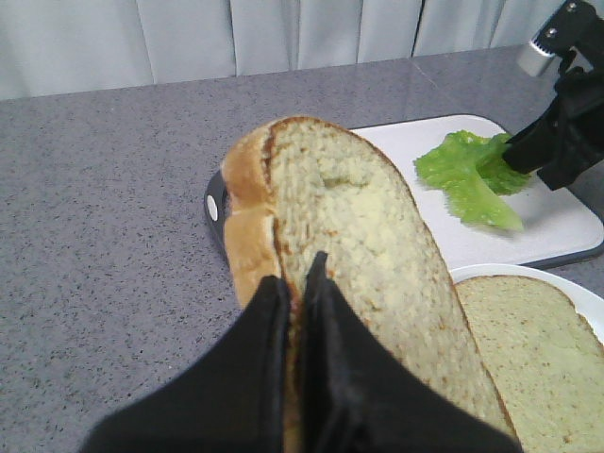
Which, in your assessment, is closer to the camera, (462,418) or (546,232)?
(462,418)

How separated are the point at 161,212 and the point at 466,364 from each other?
1.130ft

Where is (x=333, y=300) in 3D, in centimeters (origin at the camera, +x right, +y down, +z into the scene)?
(0.7, 2.2, 10.6)

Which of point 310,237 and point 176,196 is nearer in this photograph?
point 310,237

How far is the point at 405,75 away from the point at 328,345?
649 mm

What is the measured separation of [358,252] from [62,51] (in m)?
0.588

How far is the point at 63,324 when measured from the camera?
355 millimetres

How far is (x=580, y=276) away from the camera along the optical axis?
397mm

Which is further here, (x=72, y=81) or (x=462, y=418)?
(x=72, y=81)

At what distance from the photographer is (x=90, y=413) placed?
304 mm

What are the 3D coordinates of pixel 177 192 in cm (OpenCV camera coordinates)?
(-12.7, -1.3, 47.2)

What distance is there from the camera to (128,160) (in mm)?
512

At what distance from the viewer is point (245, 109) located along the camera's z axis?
60.3 centimetres

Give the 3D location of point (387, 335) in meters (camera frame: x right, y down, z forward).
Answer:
(0.027, 0.041, 0.147)

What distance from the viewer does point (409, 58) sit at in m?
0.731

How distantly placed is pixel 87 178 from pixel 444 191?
370 mm

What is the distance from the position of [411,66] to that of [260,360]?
0.694m

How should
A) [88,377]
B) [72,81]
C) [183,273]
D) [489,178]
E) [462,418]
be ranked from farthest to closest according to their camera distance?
[72,81] → [489,178] → [183,273] → [88,377] → [462,418]

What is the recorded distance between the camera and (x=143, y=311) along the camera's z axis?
36.4cm

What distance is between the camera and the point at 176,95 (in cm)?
62.6

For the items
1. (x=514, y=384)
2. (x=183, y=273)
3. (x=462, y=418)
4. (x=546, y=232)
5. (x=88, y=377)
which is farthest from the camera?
(x=546, y=232)

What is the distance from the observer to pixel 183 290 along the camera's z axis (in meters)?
0.381
